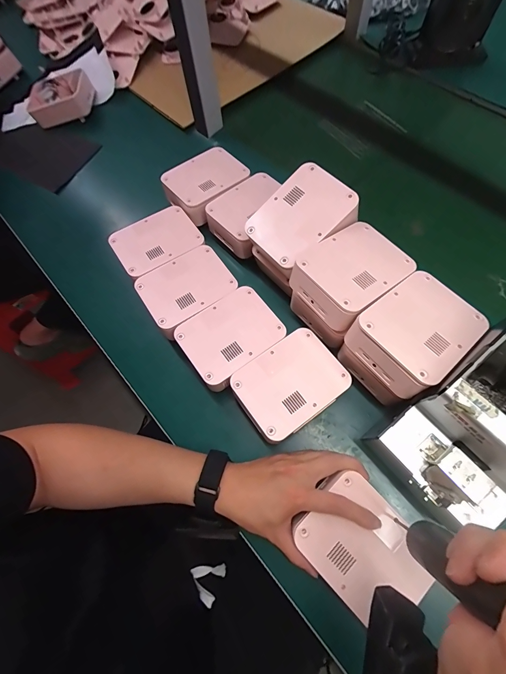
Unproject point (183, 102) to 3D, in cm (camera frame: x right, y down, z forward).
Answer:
(-18.2, -61.1, 79.7)

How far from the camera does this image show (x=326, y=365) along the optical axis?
383 mm

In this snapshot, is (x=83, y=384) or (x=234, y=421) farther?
(x=83, y=384)

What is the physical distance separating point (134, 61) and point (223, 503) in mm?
906

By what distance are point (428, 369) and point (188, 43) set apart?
1.884 feet

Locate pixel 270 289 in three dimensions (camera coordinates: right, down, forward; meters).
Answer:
(0.030, -0.082, 0.520)

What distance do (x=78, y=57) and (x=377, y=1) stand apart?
0.695m

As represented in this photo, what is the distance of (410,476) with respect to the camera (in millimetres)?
312

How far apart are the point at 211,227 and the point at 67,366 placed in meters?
1.025

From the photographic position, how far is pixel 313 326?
42.0cm

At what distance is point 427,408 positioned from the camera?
32.1cm

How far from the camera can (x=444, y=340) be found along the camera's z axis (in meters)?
0.315

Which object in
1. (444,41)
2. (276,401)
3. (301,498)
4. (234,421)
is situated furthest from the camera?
(444,41)

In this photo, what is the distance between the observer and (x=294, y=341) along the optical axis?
15.64 inches

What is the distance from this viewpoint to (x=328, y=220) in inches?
15.02

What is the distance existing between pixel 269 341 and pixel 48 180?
2.510 ft

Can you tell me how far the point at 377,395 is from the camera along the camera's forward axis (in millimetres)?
386

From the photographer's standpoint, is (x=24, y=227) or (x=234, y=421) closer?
(x=234, y=421)

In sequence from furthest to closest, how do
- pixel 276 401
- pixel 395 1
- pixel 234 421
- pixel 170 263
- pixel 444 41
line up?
pixel 395 1
pixel 444 41
pixel 170 263
pixel 234 421
pixel 276 401

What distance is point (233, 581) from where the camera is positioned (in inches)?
17.59

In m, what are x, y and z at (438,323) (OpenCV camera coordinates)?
(0.196, -0.015, 0.324)

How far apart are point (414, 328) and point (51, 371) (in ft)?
4.345

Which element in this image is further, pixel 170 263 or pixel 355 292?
pixel 170 263
